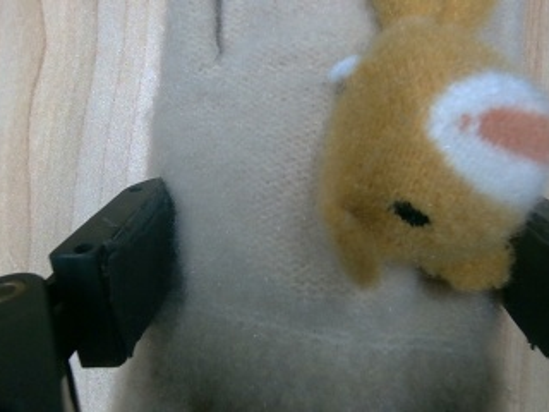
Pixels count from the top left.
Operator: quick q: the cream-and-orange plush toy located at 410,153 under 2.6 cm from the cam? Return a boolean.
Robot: False
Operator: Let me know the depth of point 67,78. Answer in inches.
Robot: 4 in.
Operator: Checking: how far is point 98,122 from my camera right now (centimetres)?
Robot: Estimated at 11 cm.
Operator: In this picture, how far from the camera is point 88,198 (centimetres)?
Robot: It's about 11 cm away.
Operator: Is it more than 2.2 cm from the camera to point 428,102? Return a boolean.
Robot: True
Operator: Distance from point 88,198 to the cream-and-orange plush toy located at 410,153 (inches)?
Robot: About 4 in.
